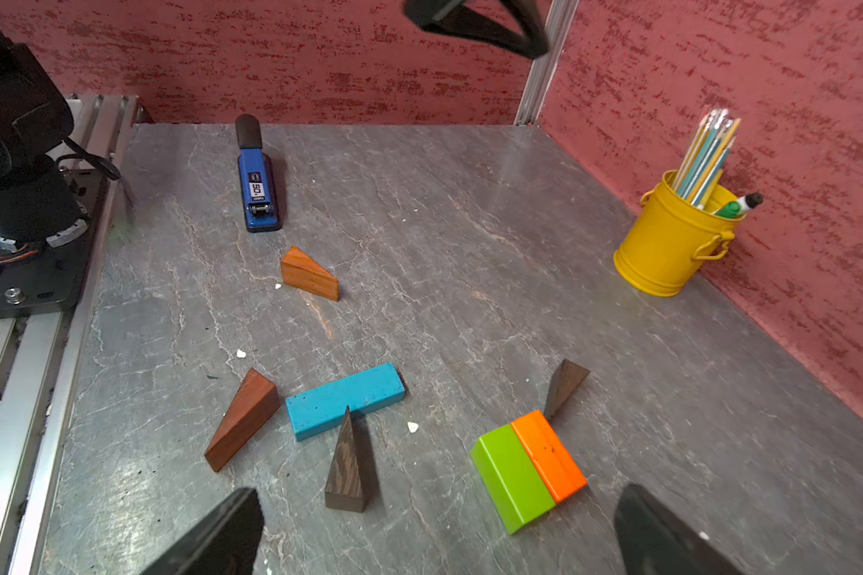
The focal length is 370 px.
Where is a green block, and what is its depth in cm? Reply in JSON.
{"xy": [517, 489], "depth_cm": 25.8}
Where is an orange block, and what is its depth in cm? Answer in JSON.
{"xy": [554, 463], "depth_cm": 27.4}
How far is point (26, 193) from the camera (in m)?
0.31
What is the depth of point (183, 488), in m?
0.25
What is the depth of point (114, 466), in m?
0.25
